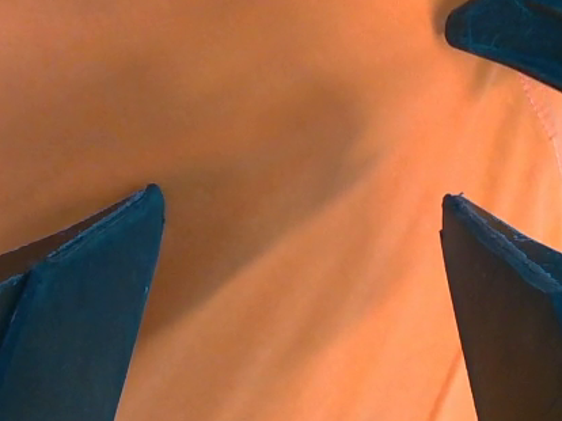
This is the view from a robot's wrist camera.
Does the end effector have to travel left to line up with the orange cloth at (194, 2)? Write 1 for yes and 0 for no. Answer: 1
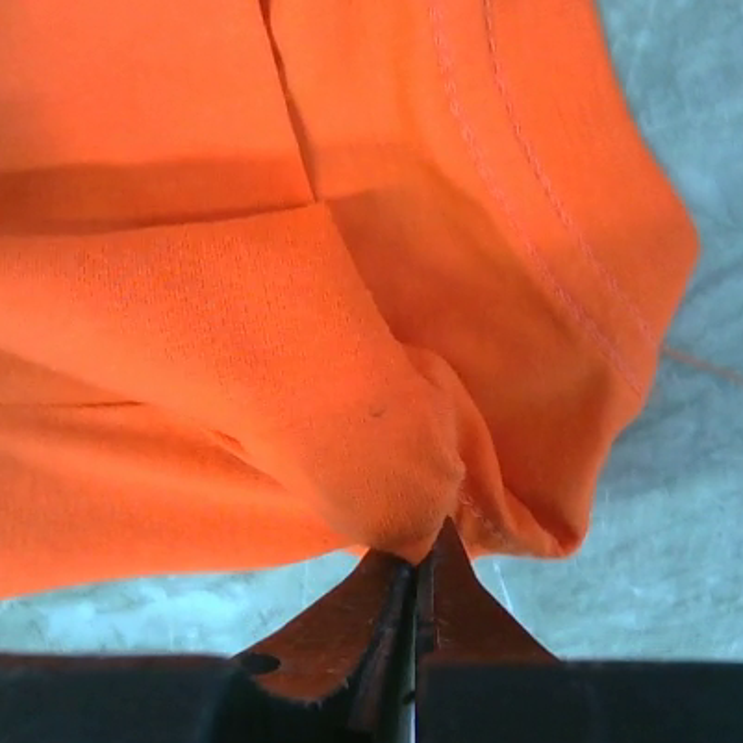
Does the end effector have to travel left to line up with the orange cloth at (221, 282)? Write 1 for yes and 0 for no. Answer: 1
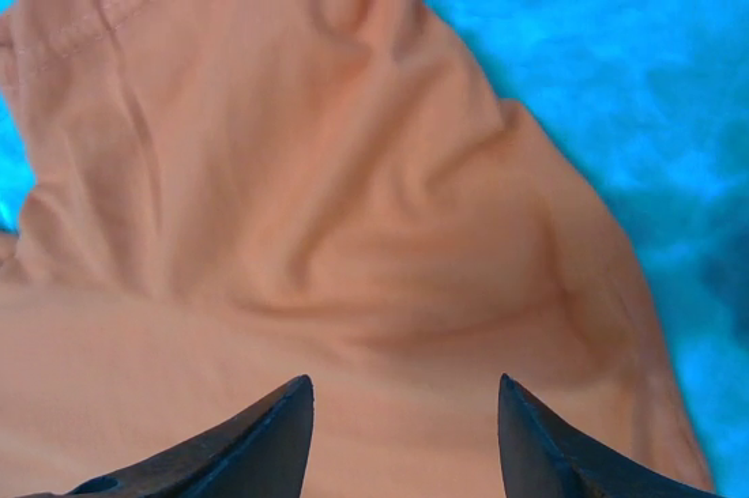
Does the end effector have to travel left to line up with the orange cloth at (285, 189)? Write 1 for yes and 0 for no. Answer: 1
